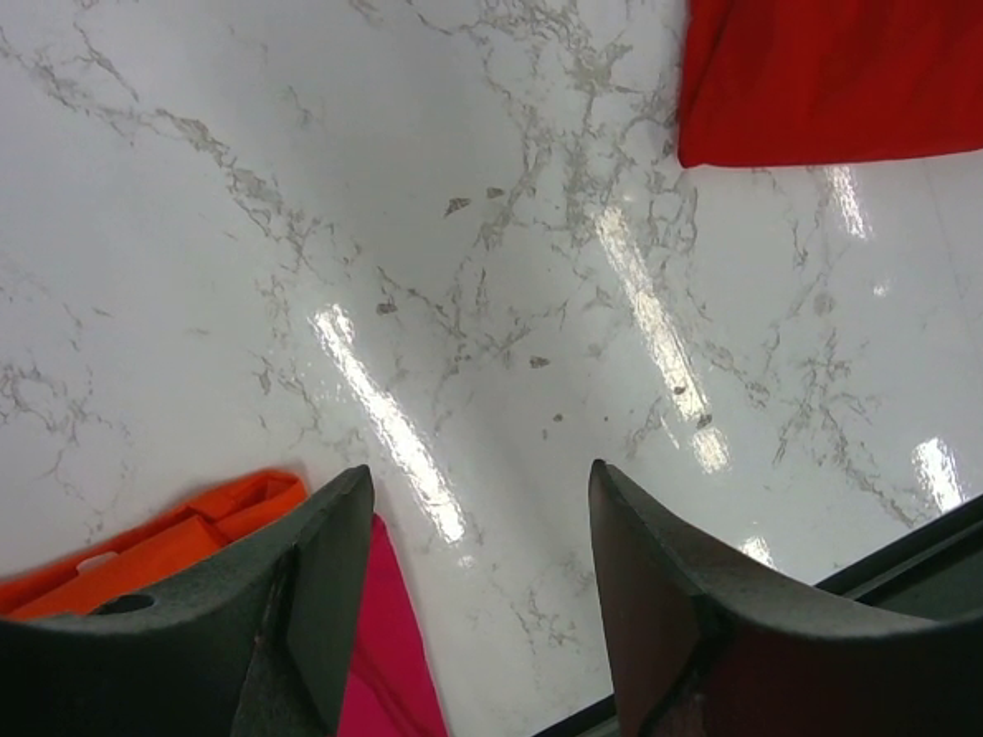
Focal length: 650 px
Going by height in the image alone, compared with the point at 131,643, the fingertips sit higher.
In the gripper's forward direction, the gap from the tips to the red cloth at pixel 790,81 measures 24 centimetres.
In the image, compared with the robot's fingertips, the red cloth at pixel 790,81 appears higher.
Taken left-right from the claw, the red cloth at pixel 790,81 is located 15 centimetres right.
